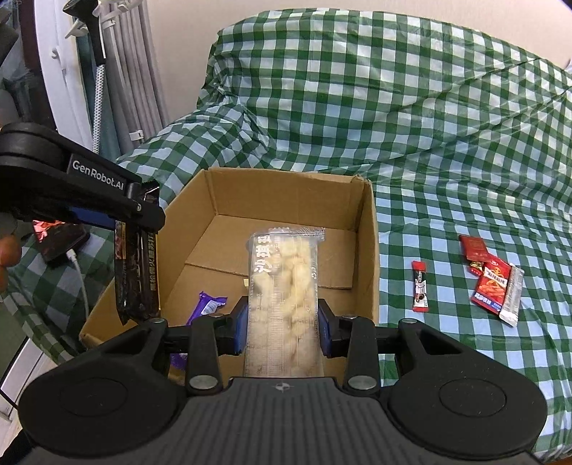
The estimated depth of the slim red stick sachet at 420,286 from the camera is 38 cm.
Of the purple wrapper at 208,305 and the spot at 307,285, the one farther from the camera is the purple wrapper at 208,305.
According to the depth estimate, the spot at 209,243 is 44 cm from the camera.
